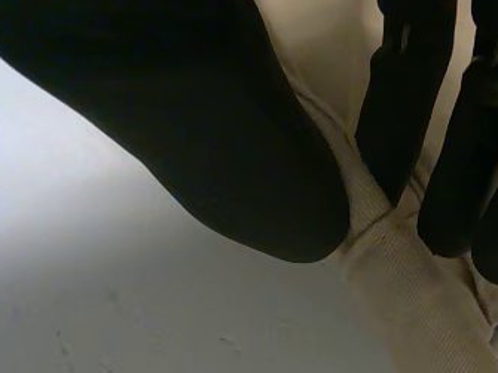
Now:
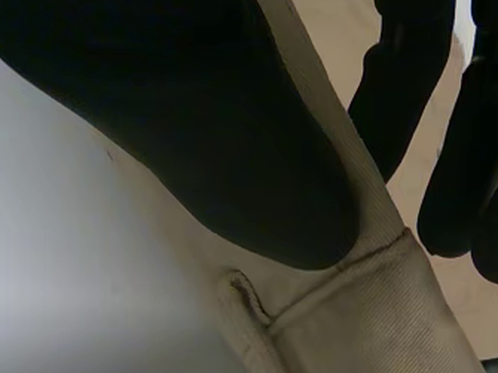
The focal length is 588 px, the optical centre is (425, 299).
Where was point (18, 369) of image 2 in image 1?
[92, 197]
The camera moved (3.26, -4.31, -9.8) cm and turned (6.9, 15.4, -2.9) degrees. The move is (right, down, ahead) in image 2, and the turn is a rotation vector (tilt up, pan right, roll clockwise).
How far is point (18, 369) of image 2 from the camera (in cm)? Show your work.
Match in image 1: (92, 197)
Lens distortion: too large to triangulate
Depth by eye ~ 22.8 cm
